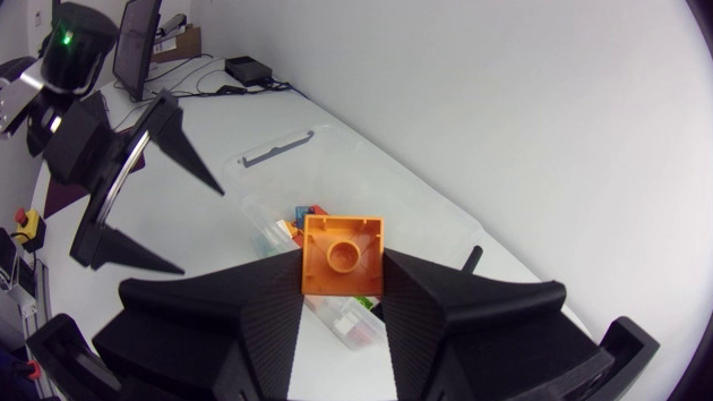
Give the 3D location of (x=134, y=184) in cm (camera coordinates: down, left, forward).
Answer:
(-2.8, 49.2, 41.3)

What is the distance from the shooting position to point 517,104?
0.398 metres

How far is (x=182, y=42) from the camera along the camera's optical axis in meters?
1.408

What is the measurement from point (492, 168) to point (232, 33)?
143.1 cm

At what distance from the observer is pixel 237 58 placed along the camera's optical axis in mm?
909

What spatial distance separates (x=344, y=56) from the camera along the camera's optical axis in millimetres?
651

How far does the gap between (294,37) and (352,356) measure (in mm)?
937

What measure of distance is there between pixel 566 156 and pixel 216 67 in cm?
130.7

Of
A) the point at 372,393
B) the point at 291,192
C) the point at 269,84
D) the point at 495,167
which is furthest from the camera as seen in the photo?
the point at 269,84

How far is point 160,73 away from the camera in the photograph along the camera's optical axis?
2.761ft

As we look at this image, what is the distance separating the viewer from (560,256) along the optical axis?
43.0cm

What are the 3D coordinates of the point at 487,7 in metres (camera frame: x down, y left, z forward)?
(-0.360, -0.255, 0.339)

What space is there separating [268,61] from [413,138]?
2.436ft

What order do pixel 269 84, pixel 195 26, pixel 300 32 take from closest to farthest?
pixel 300 32 < pixel 269 84 < pixel 195 26

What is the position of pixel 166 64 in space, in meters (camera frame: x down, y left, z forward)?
(-0.703, 0.990, 0.933)

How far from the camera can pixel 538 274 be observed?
487 millimetres

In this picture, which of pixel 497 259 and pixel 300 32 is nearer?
pixel 497 259

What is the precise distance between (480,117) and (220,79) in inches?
36.92

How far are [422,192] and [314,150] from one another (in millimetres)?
175

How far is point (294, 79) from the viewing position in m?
0.859

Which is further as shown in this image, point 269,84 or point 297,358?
point 269,84

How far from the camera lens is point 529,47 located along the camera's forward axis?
0.326 meters

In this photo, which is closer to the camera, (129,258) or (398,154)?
(129,258)
